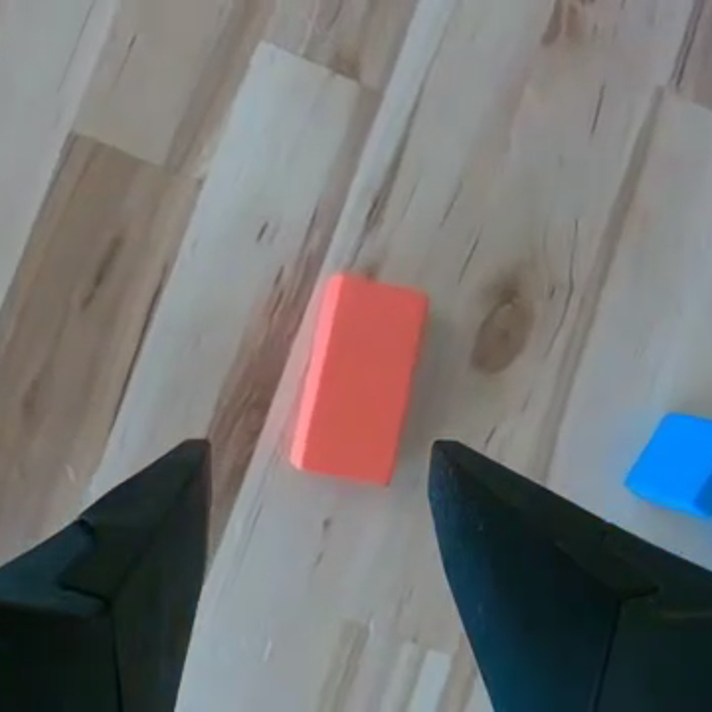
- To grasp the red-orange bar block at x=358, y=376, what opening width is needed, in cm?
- Roughly 3.2 centimeters.
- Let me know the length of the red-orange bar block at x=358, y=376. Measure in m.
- Estimated 0.060 meters.
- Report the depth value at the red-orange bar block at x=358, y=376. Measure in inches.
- About 7.5 inches.
